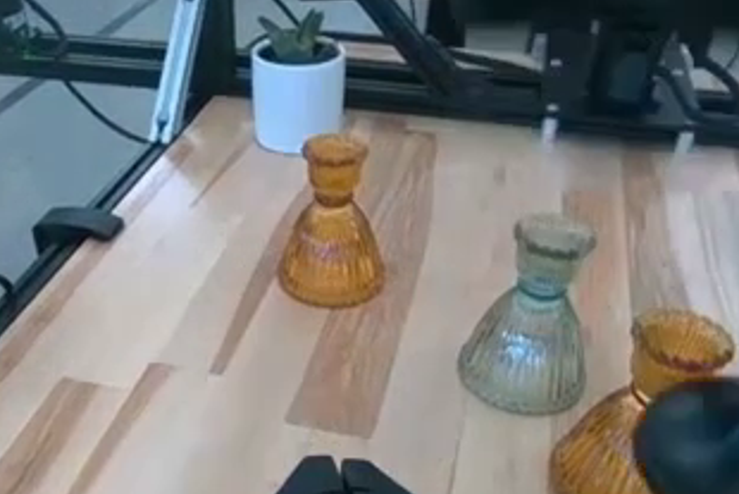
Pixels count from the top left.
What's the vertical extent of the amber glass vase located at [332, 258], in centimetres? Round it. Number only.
9
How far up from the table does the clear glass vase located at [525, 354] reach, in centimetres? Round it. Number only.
9
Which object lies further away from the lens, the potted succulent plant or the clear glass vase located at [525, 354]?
potted succulent plant
